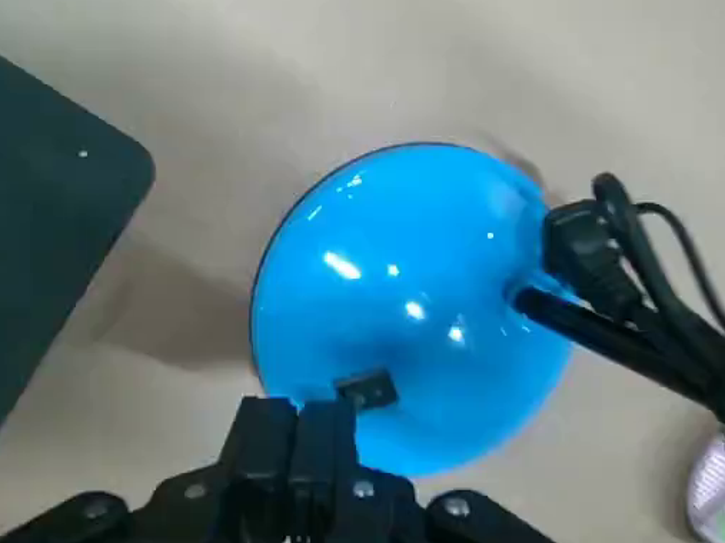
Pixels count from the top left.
Query: Work out which of the point at <712, 417> and the small grey switch at pixel <363, 392> is closer to the camera. Tell me briefly.
Result: The small grey switch at pixel <363, 392> sits closer.
Query: Compare the depth of the point at <308, 509> and the point at <6, 89>; which is closer to the camera? Tell me briefly.
Result: That would be the point at <308, 509>.
Query: Estimate how far from the lens the point at <398, 12> is. Tell me briefly.
Result: About 20.1 cm from the camera.
Query: distance camera the point at <585, 60>
Tell me briefly.
Result: 22.6 cm.
